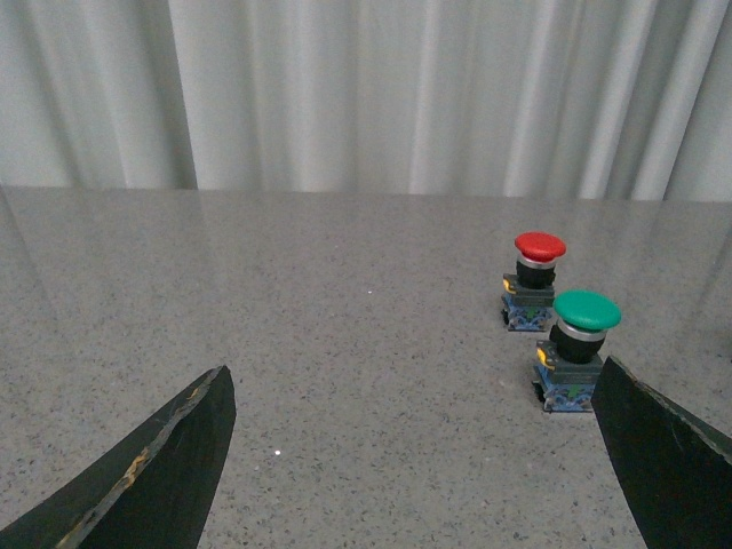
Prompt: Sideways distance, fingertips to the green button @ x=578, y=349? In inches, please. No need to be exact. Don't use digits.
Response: right by five inches

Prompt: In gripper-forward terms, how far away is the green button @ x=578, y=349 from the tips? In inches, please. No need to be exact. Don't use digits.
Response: five inches

